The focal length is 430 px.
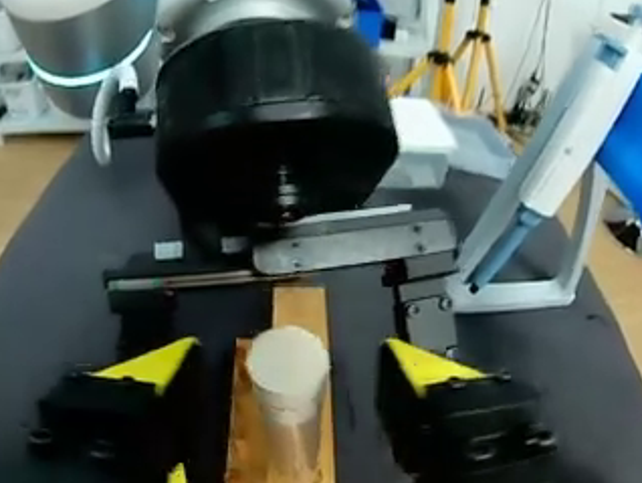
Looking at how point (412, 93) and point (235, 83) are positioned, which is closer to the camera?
point (235, 83)

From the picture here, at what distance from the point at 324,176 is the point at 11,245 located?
470 mm

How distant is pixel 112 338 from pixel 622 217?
2.228m

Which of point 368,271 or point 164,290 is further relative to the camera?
point 368,271

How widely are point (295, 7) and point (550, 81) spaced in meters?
2.759

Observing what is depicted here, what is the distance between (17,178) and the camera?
1704mm

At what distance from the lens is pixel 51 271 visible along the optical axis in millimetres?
392

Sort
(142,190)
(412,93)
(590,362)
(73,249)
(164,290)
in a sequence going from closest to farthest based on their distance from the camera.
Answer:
(164,290) → (590,362) → (73,249) → (142,190) → (412,93)

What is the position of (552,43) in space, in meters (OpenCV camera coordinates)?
(1.445, -1.155, 2.127)

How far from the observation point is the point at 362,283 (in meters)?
0.418

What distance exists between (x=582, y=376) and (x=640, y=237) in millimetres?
1832

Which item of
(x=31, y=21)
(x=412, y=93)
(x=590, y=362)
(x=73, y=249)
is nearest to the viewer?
(x=31, y=21)

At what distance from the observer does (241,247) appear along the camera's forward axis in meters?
0.154

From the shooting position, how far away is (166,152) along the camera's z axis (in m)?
0.097

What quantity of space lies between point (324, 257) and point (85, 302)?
0.327 metres

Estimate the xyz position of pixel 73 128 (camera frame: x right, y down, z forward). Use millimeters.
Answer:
(-1274, -557, 1875)

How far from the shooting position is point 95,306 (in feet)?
1.213

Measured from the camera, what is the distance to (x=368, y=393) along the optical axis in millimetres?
333

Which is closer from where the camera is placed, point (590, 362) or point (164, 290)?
point (164, 290)

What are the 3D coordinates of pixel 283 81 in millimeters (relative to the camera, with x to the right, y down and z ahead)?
(-8, -34, 87)

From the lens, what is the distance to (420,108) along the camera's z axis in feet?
1.837

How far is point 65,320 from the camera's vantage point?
0.353 metres

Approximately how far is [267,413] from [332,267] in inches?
2.15
